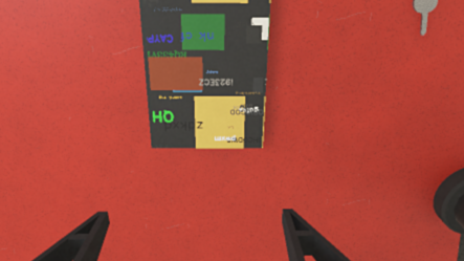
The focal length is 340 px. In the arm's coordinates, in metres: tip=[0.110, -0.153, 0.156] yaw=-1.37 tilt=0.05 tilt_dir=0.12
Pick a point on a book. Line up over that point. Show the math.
Book: at (205, 58)
Going straight down, the gripper lands at: (211, 58)
Gap right in the picture ≈ -0.005 m
Gap up in the picture ≈ 0.001 m
Picture right, in the arm's axes = (cos(yaw), sin(yaw)) = (cos(-1.37), sin(-1.37)) = (0.199, -0.980)
Picture up, in the arm's axes = (-sin(yaw), cos(yaw)) = (0.980, 0.199)
Move = gap right × picture right + gap up × picture up = -0.005 × (0.199, -0.980) + 0.001 × (0.980, 0.199) = (0.000, 0.005) m
Goal = tip + move = (0.110, -0.153) + (0.000, 0.005) = (0.110, -0.148) m
Length of the move = √(0.000² + 0.005²) = 0.005 m
Lined up before the move (within 0.02 m)? 0.005 < 0.02, so yes
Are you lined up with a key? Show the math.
Key: at (424, 5)
Going straight down, the gripper lands at: (211, 58)
Gap right in the picture ≈ 0.209 m
Gap up in the picture ≈ 0.049 m
Picture right, in the arm's axes = (cos(yaw), sin(yaw)) = (cos(-1.37), sin(-1.37)) = (0.199, -0.980)
Picture up, in the arm's axes = (-sin(yaw), cos(yaw)) = (0.980, 0.199)
Move = gap right × picture right + gap up × picture up = 0.209 × (0.199, -0.980) + 0.049 × (0.980, 0.199) = (0.090, -0.195) m
Goal = tip + move = (0.110, -0.153) + (0.090, -0.195) = (0.200, -0.348) m
Length of the move = √(0.090² + (-0.195)²) = 0.215 m
Lined up (within 0.02 m)? 0.215 ≥ 0.02, so no
